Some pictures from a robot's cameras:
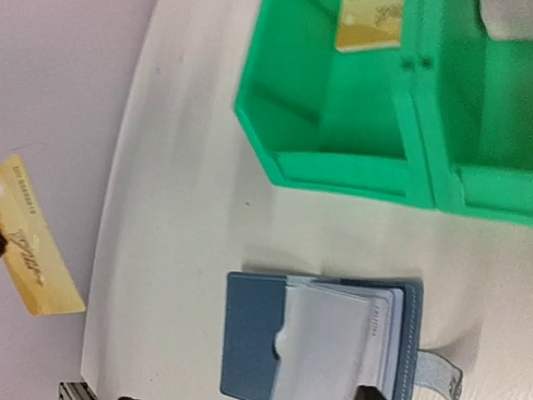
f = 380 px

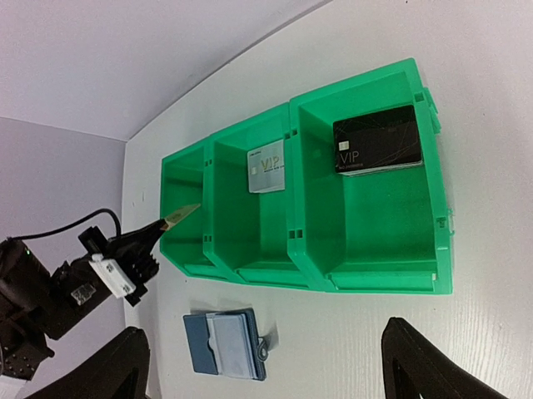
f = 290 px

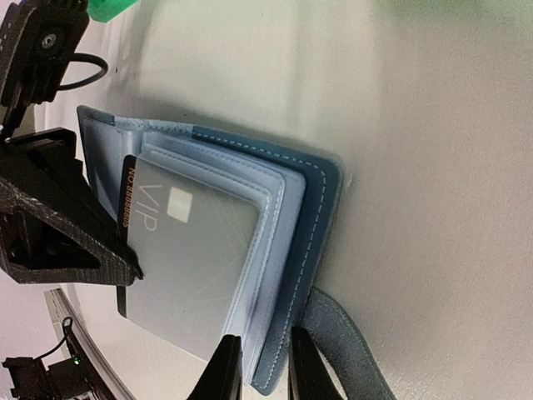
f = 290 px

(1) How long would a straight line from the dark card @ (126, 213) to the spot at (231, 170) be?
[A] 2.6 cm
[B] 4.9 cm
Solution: B
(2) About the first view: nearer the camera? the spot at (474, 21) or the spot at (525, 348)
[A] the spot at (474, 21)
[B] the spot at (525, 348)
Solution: B
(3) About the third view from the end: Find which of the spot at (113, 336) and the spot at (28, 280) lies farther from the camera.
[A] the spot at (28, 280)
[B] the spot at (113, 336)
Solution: B
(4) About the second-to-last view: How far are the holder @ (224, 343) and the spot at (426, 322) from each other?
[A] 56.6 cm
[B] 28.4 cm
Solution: B
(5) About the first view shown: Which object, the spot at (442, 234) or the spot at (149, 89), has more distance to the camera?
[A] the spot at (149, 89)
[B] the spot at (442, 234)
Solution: A
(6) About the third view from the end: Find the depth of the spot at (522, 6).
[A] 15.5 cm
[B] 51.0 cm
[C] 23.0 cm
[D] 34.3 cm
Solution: A
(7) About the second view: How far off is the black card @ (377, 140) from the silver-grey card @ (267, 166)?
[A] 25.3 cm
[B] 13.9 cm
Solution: B
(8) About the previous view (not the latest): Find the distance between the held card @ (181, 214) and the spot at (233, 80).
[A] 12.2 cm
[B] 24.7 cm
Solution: B
